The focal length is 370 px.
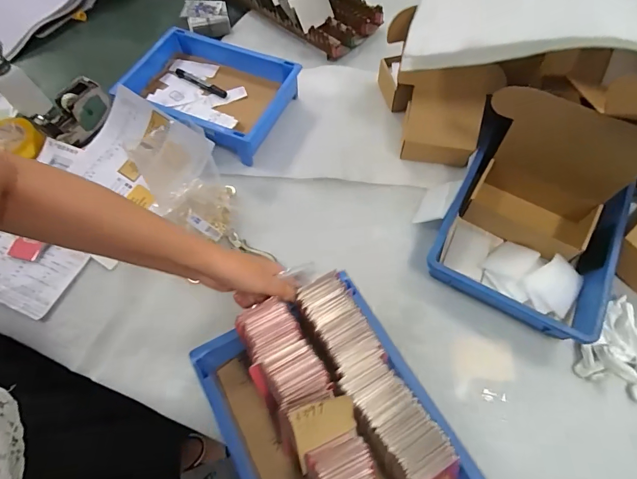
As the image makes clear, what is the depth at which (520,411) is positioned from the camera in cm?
51.7

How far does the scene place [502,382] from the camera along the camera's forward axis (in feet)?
1.759

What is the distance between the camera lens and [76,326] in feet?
1.893

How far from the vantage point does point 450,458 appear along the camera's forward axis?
348 mm

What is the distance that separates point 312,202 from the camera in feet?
2.183

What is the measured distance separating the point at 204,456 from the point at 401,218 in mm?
898

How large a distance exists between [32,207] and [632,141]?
2.209 ft

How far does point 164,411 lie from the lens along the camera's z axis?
531 millimetres

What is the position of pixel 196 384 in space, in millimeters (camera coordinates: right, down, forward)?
(-178, 210, 543)

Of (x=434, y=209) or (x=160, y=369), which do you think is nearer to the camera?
(x=160, y=369)

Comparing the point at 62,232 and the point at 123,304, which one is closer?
the point at 62,232

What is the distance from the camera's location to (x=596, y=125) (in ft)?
1.516

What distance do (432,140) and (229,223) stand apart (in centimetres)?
39.3

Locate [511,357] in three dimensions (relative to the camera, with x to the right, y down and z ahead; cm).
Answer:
(28.8, 17.6, 54.9)

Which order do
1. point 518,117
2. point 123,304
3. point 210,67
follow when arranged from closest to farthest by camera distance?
point 518,117 → point 123,304 → point 210,67

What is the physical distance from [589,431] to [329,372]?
0.395m

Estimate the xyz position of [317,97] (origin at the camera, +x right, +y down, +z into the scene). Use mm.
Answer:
(-1, -294, 749)

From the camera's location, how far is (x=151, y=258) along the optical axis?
0.403 m

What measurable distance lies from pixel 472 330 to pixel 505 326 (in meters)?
0.051

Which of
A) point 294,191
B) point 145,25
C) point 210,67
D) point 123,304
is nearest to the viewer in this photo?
point 123,304

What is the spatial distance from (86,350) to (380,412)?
455mm

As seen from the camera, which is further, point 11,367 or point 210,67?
point 210,67

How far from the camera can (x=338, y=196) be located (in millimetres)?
670
